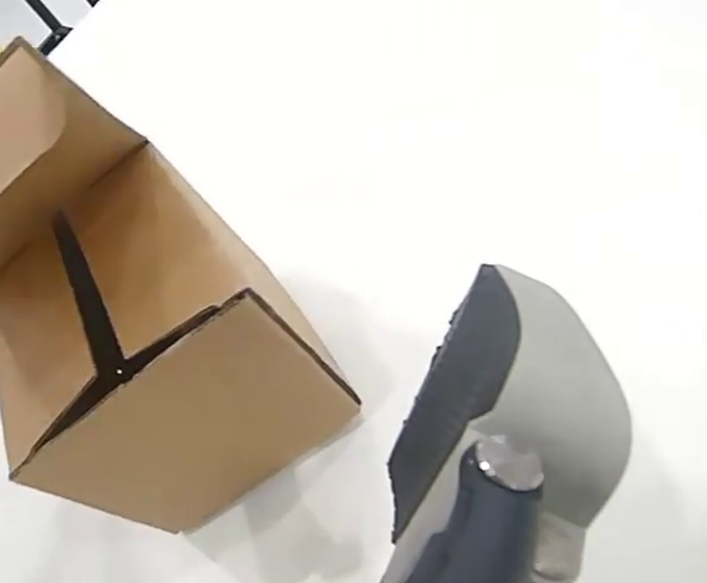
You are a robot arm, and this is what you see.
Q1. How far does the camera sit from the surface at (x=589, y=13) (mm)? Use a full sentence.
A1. In this image, the depth of the surface at (x=589, y=13) is roughly 275 millimetres.

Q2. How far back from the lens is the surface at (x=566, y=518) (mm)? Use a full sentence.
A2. From the lens, the surface at (x=566, y=518) is about 91 millimetres away.

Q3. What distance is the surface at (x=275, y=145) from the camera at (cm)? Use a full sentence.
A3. The z-distance from the camera to the surface at (x=275, y=145) is 31.1 centimetres.

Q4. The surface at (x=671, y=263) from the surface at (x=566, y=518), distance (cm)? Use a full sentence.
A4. Between the surface at (x=671, y=263) and the surface at (x=566, y=518), the distance is 14.1 centimetres.

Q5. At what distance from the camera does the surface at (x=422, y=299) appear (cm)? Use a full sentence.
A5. The z-distance from the camera to the surface at (x=422, y=299) is 23.4 centimetres.

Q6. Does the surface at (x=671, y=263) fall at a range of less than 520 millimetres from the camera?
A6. yes

